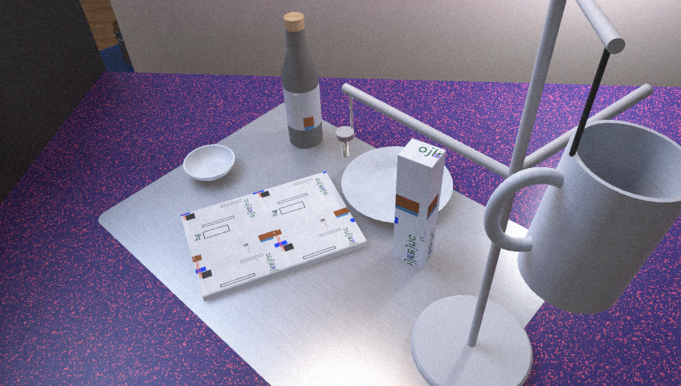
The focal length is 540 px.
> In this picture, how far from the camera is the bottle at (300, 86)?
857 mm
> Tell me which of the book at (269, 234) and the box at (417, 201) is more distant from the lens.
the book
> Out of the surface at (373, 240) and the bowl at (209, 162), which one is the farther away?
the bowl at (209, 162)
> Depth check: which is nearer the camera, the surface at (242, 307) or the surface at (307, 177)?
the surface at (242, 307)
> Need depth of the surface at (319, 377) from the camera.
640 mm
